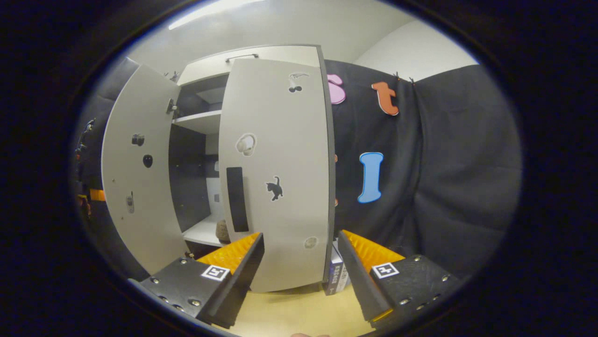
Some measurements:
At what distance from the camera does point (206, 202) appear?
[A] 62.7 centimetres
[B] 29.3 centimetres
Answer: [A]
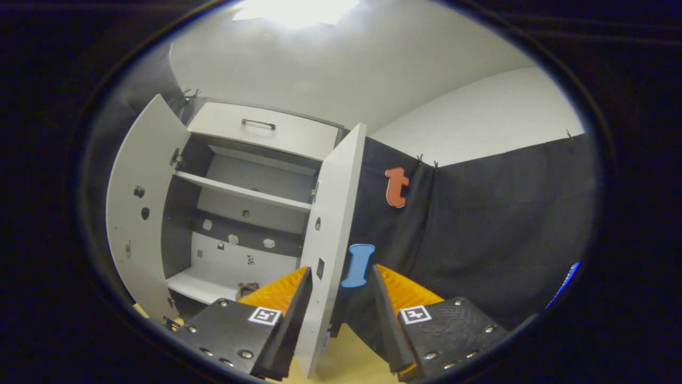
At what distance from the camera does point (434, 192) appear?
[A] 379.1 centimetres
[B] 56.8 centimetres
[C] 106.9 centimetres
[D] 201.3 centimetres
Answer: [C]
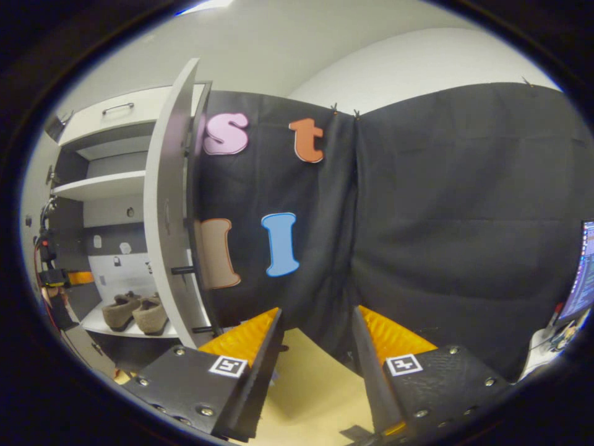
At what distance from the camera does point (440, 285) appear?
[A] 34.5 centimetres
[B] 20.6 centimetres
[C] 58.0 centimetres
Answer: [C]
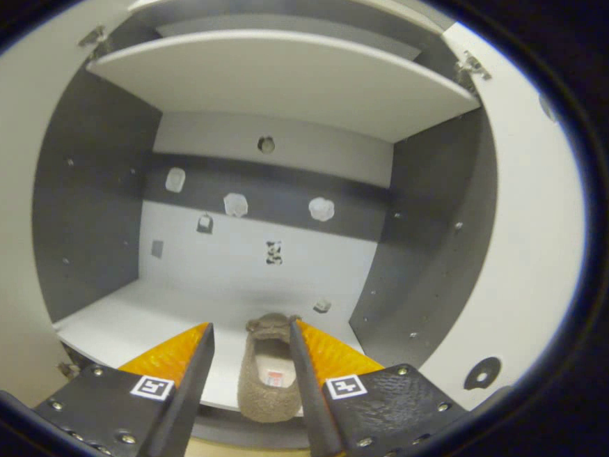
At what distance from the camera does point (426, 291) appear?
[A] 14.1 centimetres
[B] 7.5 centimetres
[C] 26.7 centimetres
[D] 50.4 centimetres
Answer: [C]
